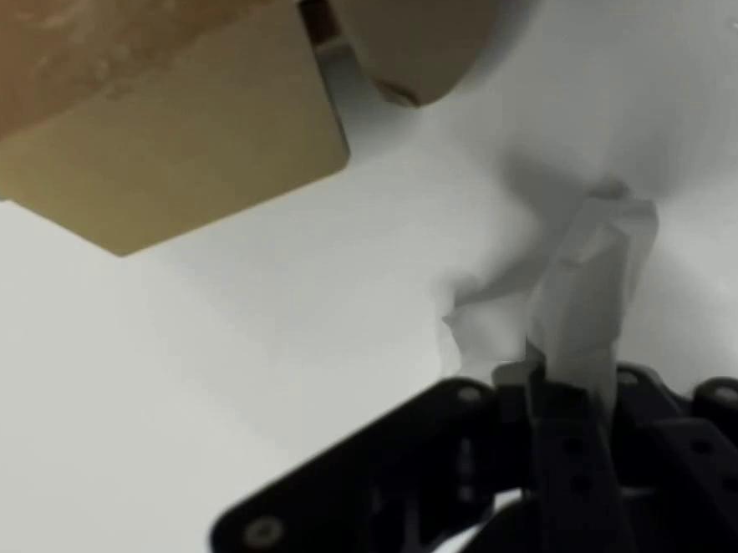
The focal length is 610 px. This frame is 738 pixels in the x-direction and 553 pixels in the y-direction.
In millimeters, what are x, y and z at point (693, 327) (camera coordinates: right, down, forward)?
(108, 17, 194)

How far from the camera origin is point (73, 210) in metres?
0.18

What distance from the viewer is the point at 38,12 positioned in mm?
153

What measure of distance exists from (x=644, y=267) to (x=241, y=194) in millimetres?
126

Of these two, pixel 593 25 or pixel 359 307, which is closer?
pixel 593 25

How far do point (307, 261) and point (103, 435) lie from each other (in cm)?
13.4

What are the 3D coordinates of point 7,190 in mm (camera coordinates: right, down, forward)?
(-97, -23, 180)

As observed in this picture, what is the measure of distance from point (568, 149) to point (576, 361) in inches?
3.23

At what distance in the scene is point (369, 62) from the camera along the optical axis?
0.14m

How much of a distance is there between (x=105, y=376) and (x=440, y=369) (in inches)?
5.62

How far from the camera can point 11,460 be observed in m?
0.30

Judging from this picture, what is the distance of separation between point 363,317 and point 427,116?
0.08 metres

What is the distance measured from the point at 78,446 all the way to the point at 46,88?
0.18 meters

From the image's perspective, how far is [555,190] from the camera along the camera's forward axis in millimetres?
190

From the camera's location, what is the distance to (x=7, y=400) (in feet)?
0.94

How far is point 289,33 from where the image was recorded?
0.14m

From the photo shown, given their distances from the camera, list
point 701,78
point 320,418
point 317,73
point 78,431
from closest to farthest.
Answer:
point 317,73 < point 701,78 < point 320,418 < point 78,431

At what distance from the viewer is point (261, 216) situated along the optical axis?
8.75 inches

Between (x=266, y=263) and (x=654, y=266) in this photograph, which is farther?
(x=266, y=263)

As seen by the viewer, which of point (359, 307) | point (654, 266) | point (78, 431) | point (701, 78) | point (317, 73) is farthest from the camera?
point (78, 431)

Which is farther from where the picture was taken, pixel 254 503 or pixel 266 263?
pixel 266 263

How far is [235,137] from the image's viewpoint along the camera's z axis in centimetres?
15.4

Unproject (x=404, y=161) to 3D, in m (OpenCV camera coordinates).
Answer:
(0.012, -0.037, 0.200)
